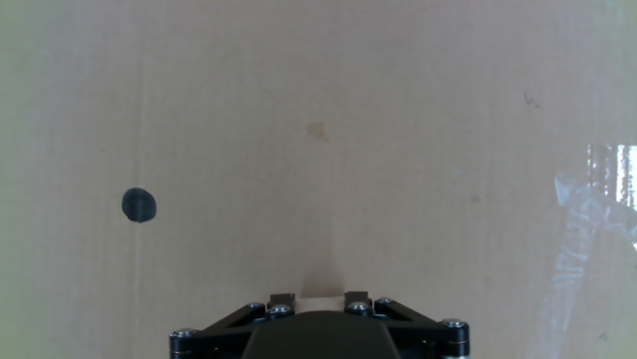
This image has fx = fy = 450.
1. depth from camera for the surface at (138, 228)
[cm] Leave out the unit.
28.8
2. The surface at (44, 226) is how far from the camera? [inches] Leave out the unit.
11.3
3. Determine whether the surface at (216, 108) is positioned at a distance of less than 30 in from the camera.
Yes.
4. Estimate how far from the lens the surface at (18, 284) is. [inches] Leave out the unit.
11.3
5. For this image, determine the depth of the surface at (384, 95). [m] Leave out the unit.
0.289
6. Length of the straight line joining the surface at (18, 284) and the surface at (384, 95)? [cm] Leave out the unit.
26.4
